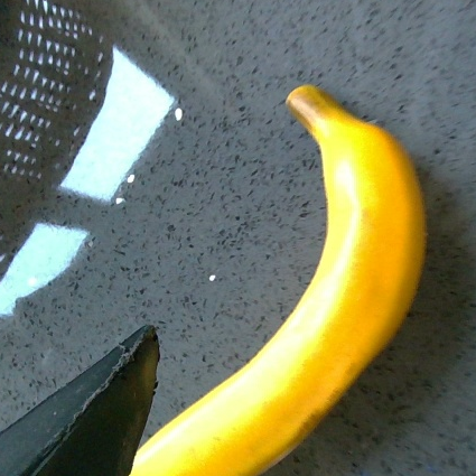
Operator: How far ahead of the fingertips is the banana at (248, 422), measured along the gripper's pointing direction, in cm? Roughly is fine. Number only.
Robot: 2
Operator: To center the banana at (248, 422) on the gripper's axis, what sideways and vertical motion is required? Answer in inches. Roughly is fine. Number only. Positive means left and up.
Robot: (1, -2)
